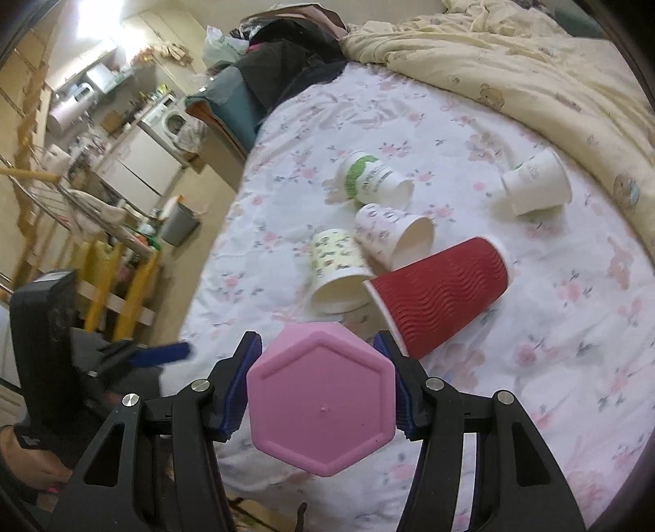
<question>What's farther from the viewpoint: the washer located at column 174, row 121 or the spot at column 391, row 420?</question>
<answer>the washer located at column 174, row 121</answer>
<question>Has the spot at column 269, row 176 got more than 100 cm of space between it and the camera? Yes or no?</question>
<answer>no</answer>
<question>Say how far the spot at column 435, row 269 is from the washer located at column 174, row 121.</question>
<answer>304.5 cm</answer>
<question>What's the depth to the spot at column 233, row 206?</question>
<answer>45.3 cm</answer>
